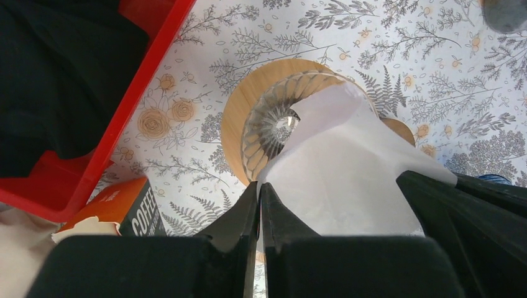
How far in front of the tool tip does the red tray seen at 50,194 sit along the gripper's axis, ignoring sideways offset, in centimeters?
6.7

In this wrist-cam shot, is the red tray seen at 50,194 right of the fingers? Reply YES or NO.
NO

